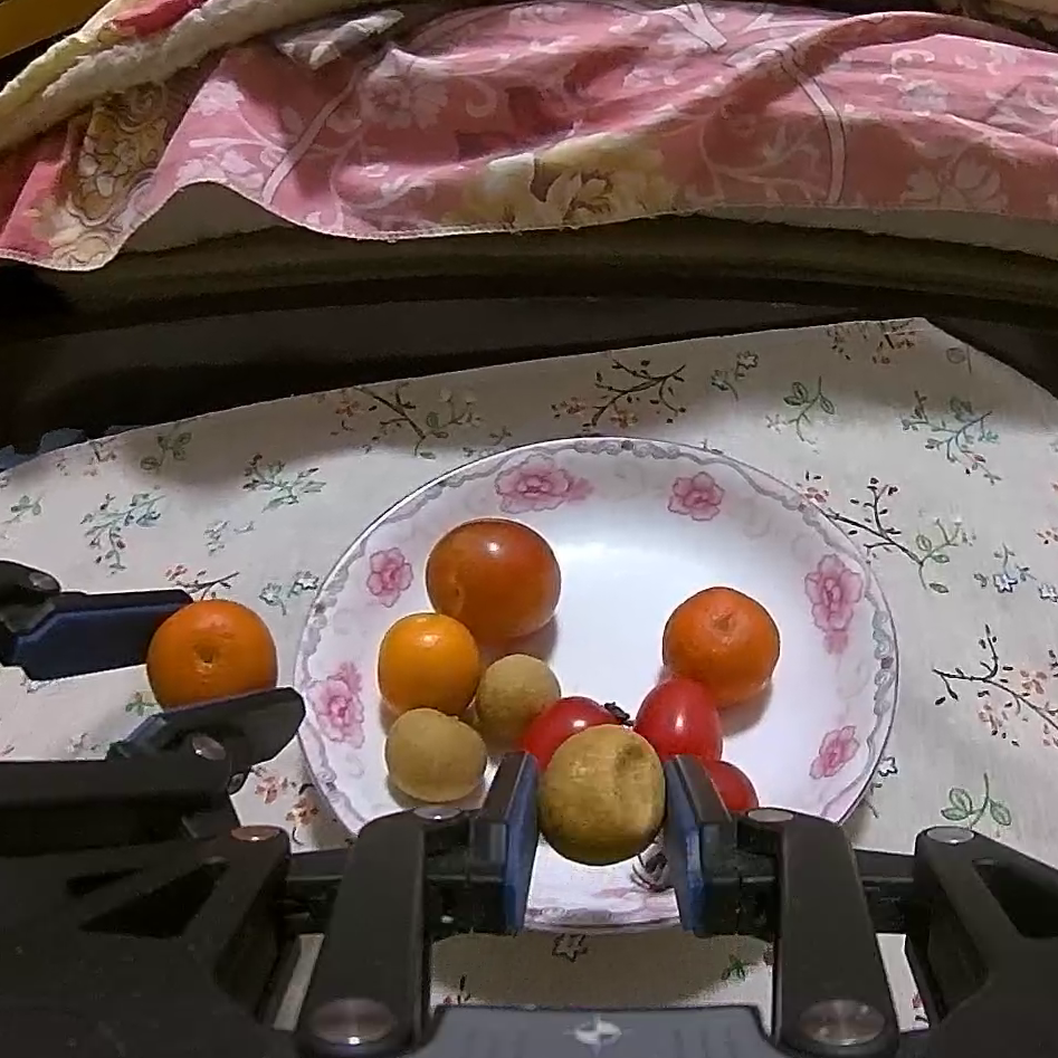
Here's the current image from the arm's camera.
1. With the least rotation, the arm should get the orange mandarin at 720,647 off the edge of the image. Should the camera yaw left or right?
left
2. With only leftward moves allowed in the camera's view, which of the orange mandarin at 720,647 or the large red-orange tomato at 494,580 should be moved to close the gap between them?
the orange mandarin
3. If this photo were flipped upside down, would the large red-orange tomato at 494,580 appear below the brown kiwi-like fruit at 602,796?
yes
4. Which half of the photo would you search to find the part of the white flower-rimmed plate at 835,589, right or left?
right
